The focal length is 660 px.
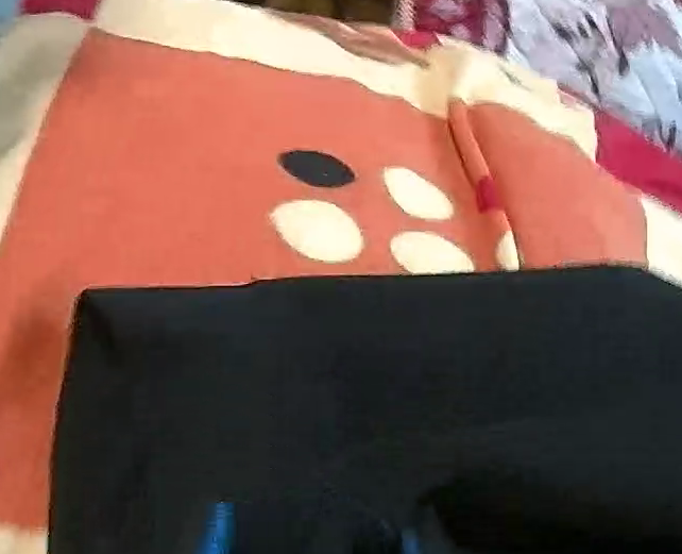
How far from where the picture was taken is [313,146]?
294mm

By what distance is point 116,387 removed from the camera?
153mm

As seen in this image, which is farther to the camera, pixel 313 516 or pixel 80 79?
pixel 80 79

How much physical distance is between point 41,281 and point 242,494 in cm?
9.6

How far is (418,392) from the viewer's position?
17.3cm

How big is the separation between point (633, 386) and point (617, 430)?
0.03 m

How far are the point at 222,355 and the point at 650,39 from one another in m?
0.61

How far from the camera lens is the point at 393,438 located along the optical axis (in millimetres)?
159

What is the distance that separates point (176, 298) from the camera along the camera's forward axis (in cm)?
16.9

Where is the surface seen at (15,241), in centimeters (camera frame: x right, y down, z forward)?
(-10.4, -1.4, 19.2)

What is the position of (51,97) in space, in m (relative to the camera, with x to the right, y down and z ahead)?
(-0.120, -0.079, 0.250)

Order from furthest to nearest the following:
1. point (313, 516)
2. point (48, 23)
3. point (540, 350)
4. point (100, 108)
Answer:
point (48, 23) > point (100, 108) > point (540, 350) > point (313, 516)

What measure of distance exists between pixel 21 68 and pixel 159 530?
0.724 feet

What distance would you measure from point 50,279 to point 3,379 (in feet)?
0.13

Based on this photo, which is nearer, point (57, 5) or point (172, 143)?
point (172, 143)

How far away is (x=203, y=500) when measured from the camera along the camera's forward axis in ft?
0.45

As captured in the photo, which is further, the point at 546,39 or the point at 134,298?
the point at 546,39

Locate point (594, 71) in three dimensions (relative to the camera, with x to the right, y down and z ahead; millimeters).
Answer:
(236, -197, 560)

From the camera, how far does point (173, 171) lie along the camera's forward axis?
0.803 ft

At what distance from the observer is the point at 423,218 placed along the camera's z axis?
28.5 centimetres

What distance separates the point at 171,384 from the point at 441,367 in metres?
0.07

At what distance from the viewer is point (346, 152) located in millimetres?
300

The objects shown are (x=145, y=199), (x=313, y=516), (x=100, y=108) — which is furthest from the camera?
(x=100, y=108)
